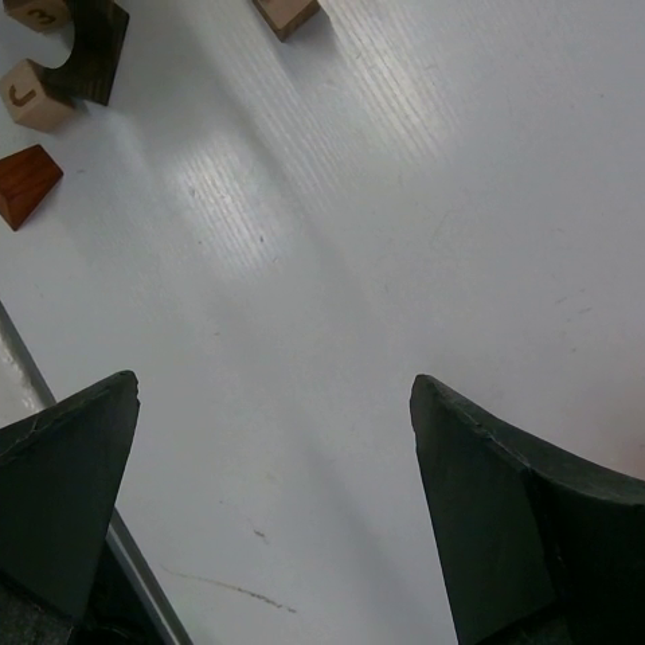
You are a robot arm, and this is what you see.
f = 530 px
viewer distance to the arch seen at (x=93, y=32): 0.327 m.
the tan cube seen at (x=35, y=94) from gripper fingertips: 0.285 m.
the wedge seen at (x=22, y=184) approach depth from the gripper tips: 0.210 m.
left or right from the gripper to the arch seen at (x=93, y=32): Left.
